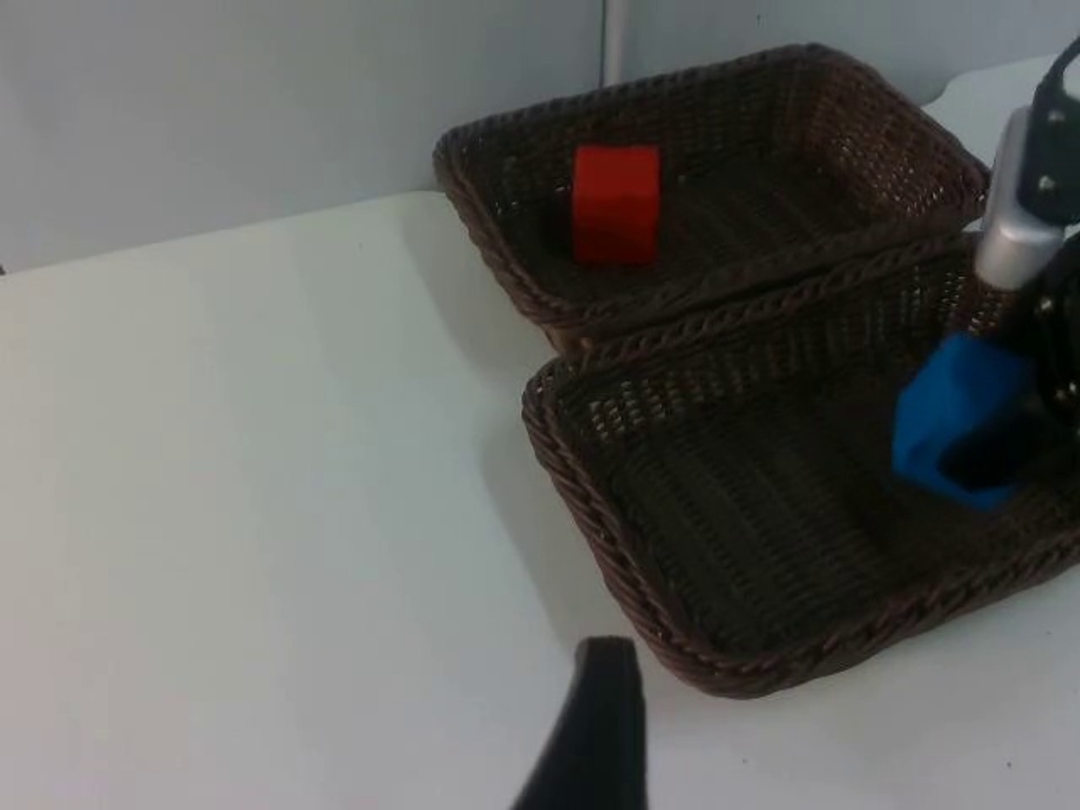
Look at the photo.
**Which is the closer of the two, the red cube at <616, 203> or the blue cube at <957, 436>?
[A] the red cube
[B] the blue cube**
B

